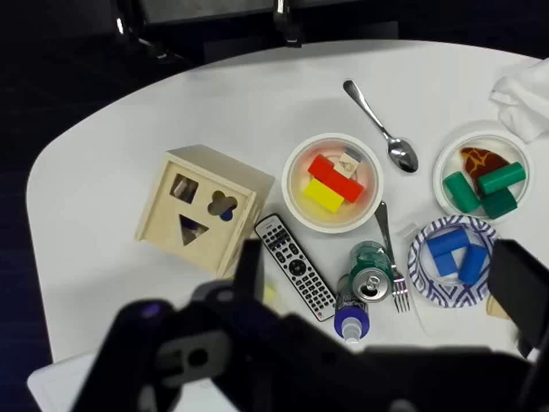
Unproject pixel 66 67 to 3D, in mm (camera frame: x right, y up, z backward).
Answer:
(-731, 488, -1529)

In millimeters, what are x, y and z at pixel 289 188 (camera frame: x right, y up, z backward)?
(24, 28, -672)

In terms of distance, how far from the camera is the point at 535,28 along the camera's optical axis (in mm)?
1208

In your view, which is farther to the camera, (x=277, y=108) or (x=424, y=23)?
(x=424, y=23)

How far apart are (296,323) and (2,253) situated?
76.10 inches

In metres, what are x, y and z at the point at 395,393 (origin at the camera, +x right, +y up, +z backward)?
(0.021, -0.033, -0.072)

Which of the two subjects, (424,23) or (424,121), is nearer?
(424,121)

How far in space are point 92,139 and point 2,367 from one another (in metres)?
1.57

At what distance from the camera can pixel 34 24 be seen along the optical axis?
1510mm

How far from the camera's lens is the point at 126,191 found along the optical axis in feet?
2.47

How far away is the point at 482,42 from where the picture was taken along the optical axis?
4.068ft

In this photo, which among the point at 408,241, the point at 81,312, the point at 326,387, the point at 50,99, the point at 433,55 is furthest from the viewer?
the point at 50,99

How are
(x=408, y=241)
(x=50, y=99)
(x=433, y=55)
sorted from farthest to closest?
(x=50, y=99), (x=408, y=241), (x=433, y=55)

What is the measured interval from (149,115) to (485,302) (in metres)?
0.65

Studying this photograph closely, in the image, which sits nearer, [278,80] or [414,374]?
[414,374]

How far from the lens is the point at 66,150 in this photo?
0.76 metres

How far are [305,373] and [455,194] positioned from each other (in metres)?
0.64

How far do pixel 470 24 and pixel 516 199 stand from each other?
0.82m

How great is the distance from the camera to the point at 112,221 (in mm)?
771

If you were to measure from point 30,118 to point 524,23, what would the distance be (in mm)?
1687

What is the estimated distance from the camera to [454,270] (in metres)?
0.68

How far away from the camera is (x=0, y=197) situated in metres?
1.66

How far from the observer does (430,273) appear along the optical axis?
692 millimetres
